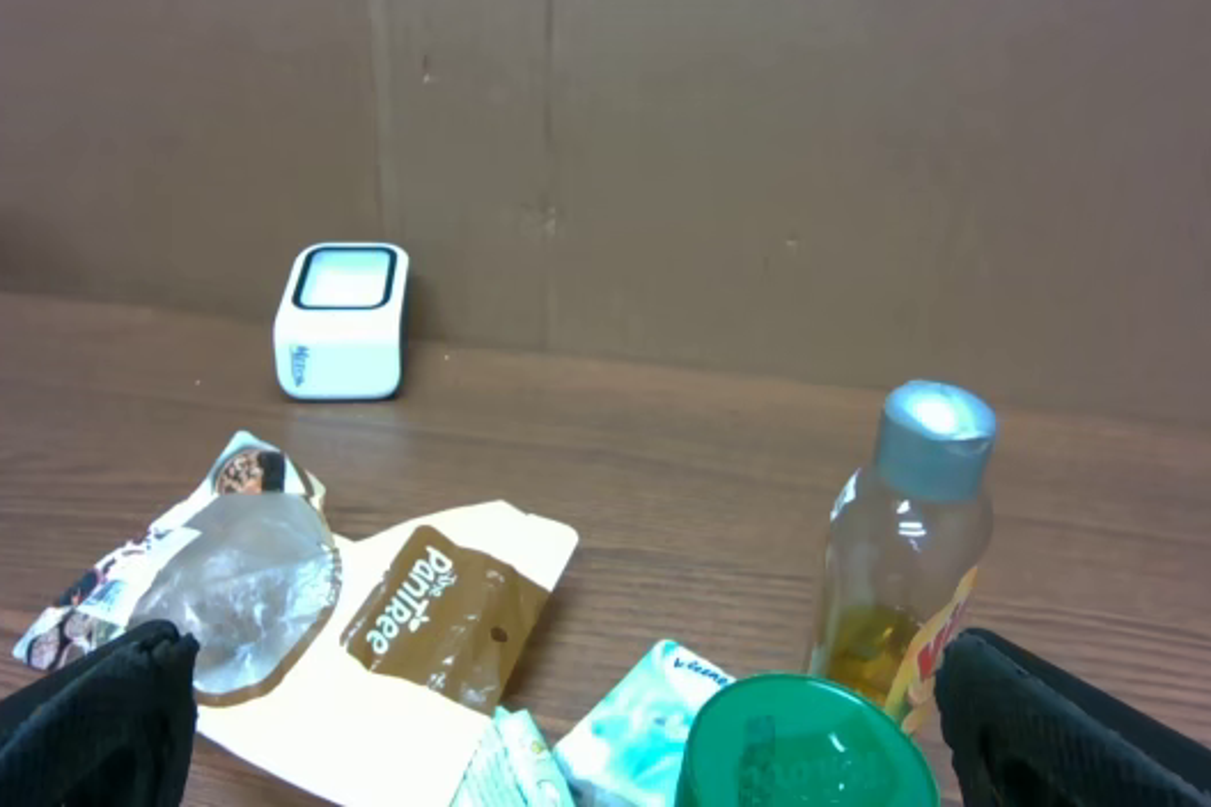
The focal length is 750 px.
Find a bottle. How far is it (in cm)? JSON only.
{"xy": [909, 516], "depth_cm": 22.0}
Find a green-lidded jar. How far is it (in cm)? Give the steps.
Location: (792, 741)
Endpoints: (689, 740), (907, 740)
Size in pixels = 907 − 689 = 218 px
Real size ≈ 6.0 cm
Distance = focal length × real size / size in pixels = 750 × 6.0 / 218 = 20.6 cm
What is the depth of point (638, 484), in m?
0.466
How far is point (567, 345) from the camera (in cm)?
65.1
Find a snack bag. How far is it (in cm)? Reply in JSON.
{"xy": [365, 633], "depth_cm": 28.0}
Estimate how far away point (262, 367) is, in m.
0.605
